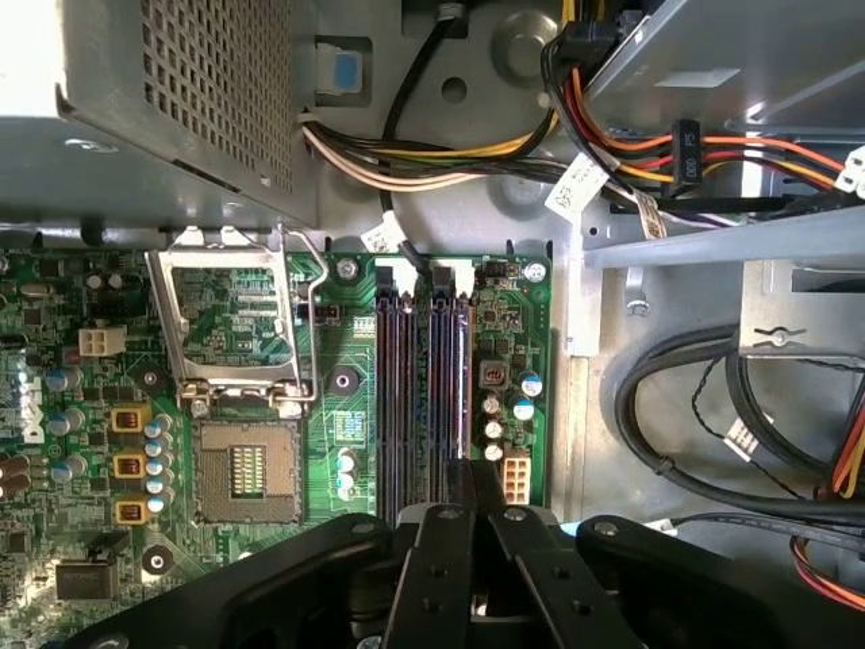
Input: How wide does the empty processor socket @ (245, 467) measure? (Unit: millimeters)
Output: About 39 millimeters.
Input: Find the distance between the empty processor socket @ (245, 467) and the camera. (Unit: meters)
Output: Somewhere near 0.21 meters.
